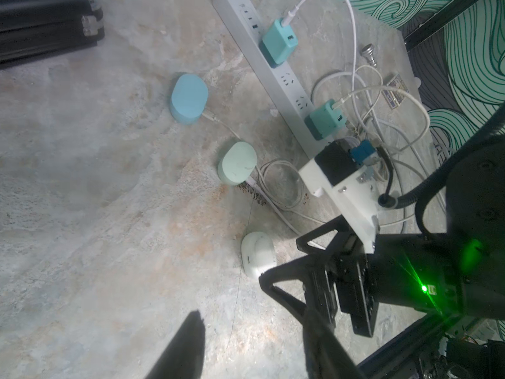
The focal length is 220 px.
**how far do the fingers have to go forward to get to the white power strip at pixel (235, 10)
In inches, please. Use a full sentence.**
The white power strip at pixel (235, 10) lies ahead of the gripper tips, along the gripper axis, by 13.8 inches.

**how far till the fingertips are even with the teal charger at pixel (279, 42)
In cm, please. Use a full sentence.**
Measured along the approach axis, the fingertips are short of the teal charger at pixel (279, 42) by 30.0 centimeters.

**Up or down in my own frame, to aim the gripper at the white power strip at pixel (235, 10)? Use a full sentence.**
To aim directly at the white power strip at pixel (235, 10), the end effector must shift, in its own frame, up.

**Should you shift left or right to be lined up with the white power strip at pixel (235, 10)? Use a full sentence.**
The white power strip at pixel (235, 10) lies to the gripper's left.

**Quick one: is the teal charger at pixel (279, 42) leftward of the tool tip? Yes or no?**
No.

